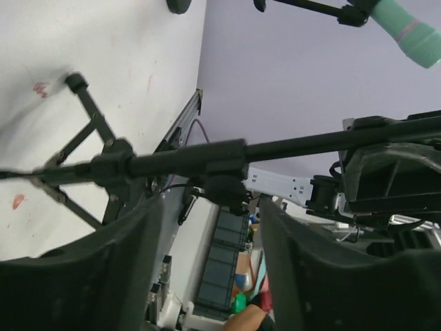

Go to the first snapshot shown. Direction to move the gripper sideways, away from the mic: left.
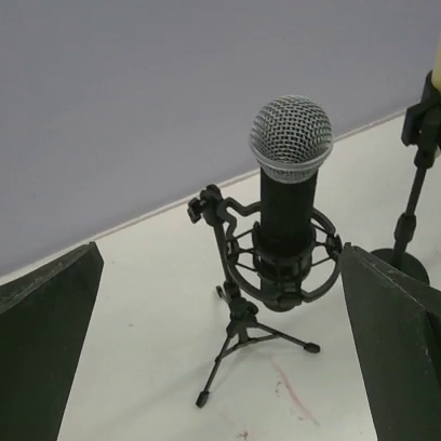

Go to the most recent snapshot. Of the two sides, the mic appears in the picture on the right.
